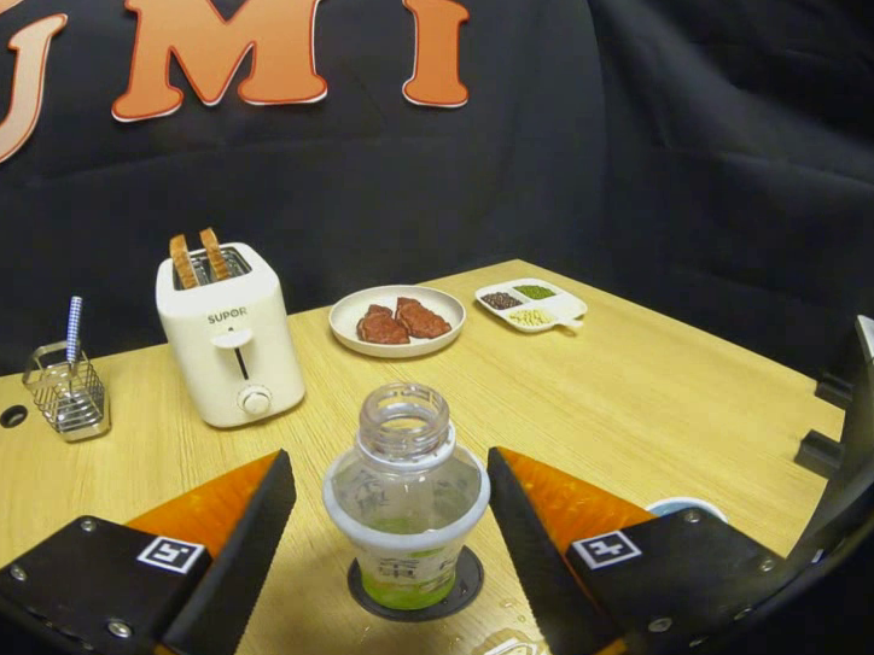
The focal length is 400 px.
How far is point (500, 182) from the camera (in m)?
0.76
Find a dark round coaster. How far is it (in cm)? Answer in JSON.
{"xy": [468, 568], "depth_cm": 19.5}
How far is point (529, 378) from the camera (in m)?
0.42
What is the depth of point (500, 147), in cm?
73.4
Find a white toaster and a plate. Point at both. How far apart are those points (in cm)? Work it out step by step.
White toaster: at (221, 315), depth: about 27.7 cm
Plate: at (442, 303), depth: about 58.4 cm
Gap in the image plane: about 20.2 cm
Depth gap = 58.4 - 27.7 = 30.7 cm
Distance = sqrt(gap in the image plane^2 + depth gap^2) = sqrt(20.2^2 + 30.7^2) = 36.7 cm
